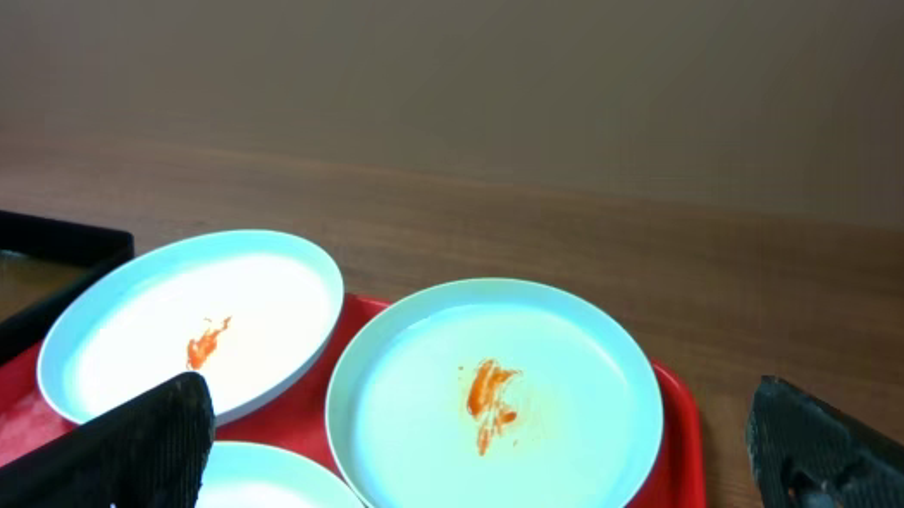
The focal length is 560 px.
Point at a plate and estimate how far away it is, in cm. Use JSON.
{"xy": [495, 402], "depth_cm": 32.4}
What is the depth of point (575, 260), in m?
0.496
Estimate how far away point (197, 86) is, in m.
0.707
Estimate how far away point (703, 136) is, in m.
0.574
